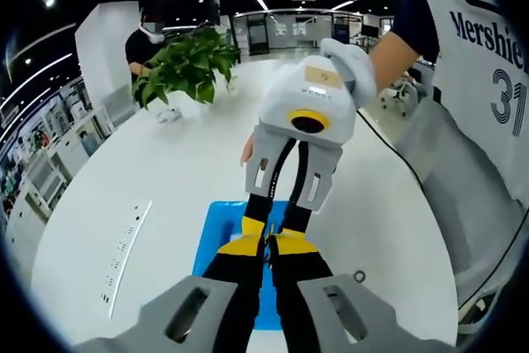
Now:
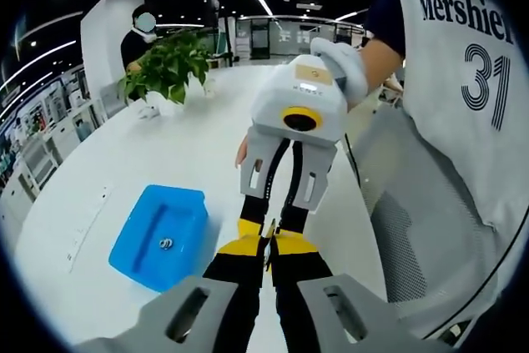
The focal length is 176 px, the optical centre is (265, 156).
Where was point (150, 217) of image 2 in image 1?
[219, 237]
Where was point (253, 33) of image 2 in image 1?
[250, 30]
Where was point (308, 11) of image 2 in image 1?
[303, 3]
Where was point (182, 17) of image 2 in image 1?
[177, 19]
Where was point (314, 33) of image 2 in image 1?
[310, 25]
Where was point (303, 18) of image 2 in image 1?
[299, 10]
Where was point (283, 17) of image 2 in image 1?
[278, 11]
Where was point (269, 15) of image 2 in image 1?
[264, 10]
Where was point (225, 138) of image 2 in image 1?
hidden
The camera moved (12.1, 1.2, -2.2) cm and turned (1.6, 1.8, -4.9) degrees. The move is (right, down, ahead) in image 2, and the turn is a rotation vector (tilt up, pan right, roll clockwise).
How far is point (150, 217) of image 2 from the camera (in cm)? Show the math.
Match in image 1: (219, 237)
Lens distortion: too large to triangulate
Estimated depth ≈ 25.7 cm
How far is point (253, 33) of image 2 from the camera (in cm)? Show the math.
Match in image 1: (250, 30)
Lens distortion: too large to triangulate
Estimated depth ≈ 517.6 cm
